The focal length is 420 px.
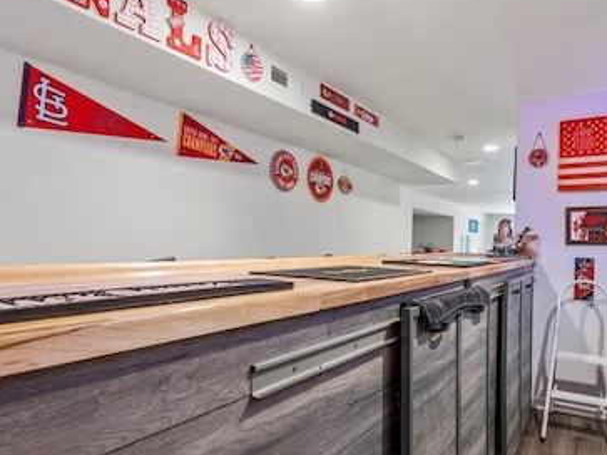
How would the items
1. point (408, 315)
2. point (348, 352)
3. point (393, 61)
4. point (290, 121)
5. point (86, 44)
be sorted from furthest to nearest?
point (290, 121) > point (393, 61) > point (86, 44) > point (408, 315) > point (348, 352)

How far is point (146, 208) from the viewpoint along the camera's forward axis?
3.35 m

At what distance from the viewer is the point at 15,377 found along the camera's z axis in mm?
448

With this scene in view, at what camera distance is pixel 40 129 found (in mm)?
2870

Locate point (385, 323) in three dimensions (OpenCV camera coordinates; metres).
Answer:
(0.21, 0.24, 1.03)

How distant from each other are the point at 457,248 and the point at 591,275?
9.40m

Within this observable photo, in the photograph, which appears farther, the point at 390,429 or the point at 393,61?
the point at 393,61

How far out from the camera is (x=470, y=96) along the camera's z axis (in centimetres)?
349

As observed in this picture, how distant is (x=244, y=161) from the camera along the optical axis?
13.4 feet

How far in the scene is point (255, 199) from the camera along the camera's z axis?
419 centimetres

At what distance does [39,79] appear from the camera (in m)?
2.85

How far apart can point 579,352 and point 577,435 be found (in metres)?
0.70

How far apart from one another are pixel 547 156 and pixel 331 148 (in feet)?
6.97

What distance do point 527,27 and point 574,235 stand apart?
1.64 m

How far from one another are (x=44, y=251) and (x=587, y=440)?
358 cm

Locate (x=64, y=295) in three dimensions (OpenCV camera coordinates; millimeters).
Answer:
(-331, 100, 664)

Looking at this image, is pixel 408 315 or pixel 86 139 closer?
pixel 408 315

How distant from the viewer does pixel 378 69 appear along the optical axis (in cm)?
317

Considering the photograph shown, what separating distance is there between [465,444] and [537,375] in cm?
218

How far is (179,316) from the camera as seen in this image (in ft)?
1.83

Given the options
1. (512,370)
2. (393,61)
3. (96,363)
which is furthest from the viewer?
(393,61)

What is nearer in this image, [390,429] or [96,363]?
[96,363]

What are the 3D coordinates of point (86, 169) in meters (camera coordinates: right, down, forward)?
(-1.36, -0.36, 3.03)
